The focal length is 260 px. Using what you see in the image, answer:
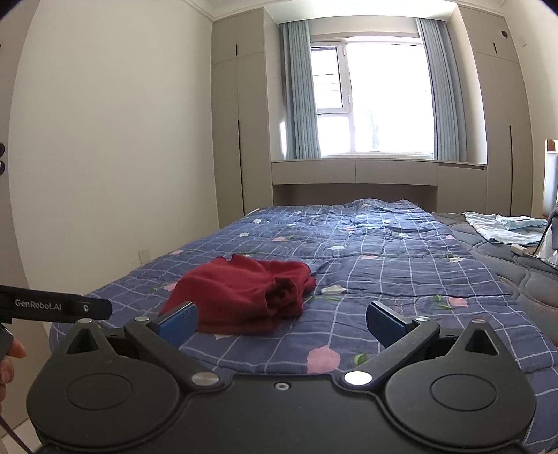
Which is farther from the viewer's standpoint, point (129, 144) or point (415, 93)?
point (415, 93)

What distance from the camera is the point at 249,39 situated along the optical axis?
6.101ft

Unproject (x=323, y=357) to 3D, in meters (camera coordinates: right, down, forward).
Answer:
(0.051, 0.145, 0.298)

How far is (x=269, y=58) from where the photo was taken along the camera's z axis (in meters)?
1.958

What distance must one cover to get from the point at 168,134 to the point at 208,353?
177.4 cm

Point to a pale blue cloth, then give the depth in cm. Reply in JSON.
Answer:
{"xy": [503, 231], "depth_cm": 86.8}

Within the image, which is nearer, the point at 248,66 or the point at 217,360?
the point at 217,360

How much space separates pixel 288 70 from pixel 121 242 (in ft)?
7.184

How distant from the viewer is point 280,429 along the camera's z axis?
4.1 cm

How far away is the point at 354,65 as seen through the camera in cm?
223.1

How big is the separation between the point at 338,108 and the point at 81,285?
2.638 meters

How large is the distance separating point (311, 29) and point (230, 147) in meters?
1.696

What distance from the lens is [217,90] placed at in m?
2.077

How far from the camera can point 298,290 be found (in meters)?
0.438

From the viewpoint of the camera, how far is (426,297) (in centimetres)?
42.8

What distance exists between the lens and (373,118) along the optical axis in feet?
7.531

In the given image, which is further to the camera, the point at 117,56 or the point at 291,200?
the point at 291,200

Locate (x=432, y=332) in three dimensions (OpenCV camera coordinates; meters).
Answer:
(0.051, 0.032, 0.075)
